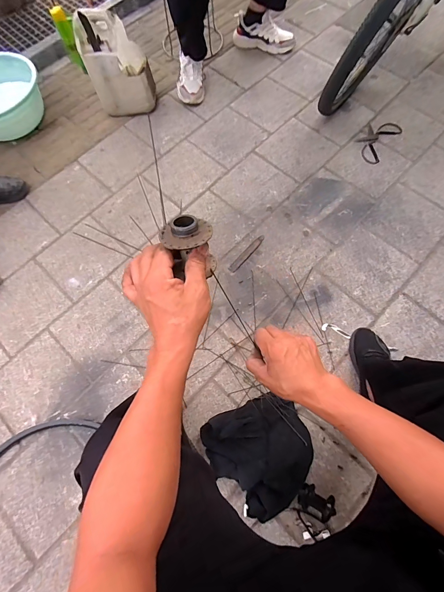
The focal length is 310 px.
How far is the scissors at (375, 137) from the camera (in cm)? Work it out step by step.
Opposite edges: (394, 123), (365, 161)
Real size across the view ~ 19.7 cm
Apparent size = sqrt((394 - 365)**2 + (161 - 123)**2) = 48 px
Distance from the camera = focal length * real size / apparent size = 310 * 19.7 / 48 = 127.2 cm
